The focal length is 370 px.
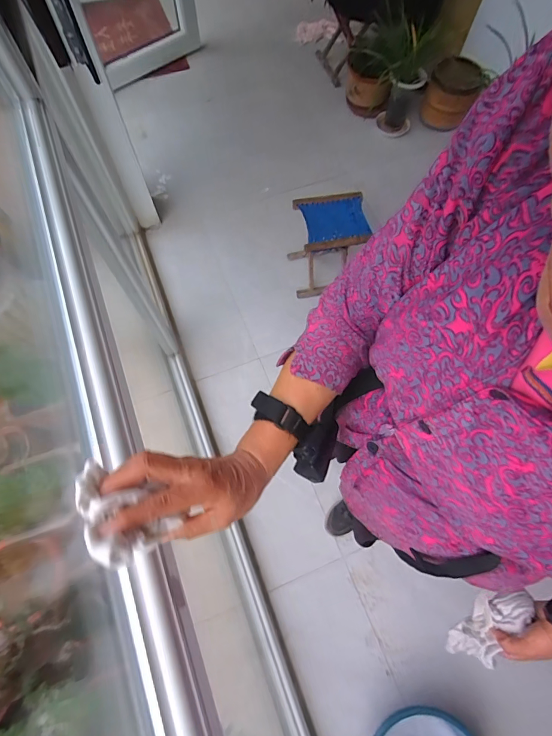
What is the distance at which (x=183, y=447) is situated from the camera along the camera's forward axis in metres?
1.37

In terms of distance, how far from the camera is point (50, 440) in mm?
1456

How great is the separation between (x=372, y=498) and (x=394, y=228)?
31.7 centimetres

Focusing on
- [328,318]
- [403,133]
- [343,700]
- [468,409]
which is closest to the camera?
[468,409]

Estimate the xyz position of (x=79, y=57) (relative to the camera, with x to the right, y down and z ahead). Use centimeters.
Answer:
(-31.8, -50.3, 60.7)

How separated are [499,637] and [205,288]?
1.53m

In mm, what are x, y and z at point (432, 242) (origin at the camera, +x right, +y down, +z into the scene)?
(125, -100, 300)

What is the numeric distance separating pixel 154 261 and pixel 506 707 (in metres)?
2.21

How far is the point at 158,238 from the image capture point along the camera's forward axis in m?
1.79

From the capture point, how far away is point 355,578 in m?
1.31

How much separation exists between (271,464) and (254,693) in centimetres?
123.0

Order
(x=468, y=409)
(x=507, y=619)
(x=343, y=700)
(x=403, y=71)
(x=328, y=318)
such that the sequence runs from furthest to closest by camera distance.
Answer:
1. (x=403, y=71)
2. (x=343, y=700)
3. (x=507, y=619)
4. (x=328, y=318)
5. (x=468, y=409)

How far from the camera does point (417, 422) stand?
1.145 ft

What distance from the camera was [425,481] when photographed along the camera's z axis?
373 millimetres

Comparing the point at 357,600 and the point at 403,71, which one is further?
the point at 403,71

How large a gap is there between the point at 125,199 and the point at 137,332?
2.065ft

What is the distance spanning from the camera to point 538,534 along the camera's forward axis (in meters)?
0.29

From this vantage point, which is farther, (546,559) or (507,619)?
(507,619)

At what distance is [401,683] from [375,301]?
146.4 centimetres

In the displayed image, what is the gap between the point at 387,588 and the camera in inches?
51.21

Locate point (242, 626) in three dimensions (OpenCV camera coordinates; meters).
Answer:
(-0.112, 0.872, 1.261)

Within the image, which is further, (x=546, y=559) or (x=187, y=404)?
(x=187, y=404)

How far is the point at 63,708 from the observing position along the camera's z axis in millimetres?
931
